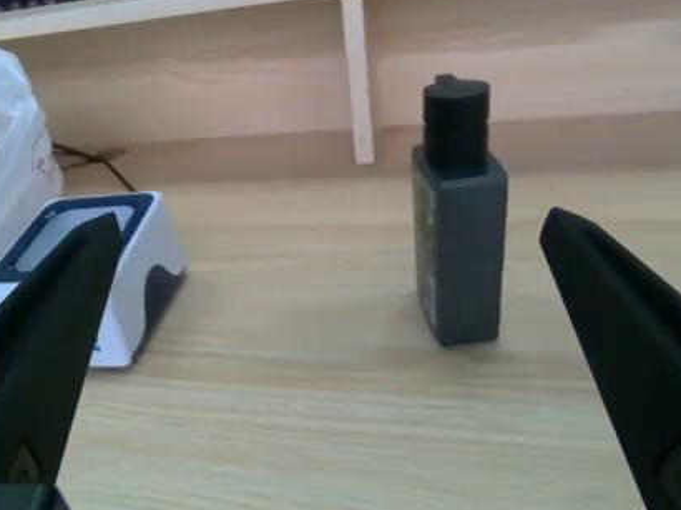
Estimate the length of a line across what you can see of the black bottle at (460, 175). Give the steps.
Physical size: about 13.7 cm
Edge pixels: (460, 80), (460, 343)
Size in the image = 343 - 80 = 263 px
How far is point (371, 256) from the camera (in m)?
0.39
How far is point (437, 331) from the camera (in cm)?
29.5
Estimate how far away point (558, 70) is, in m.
0.52
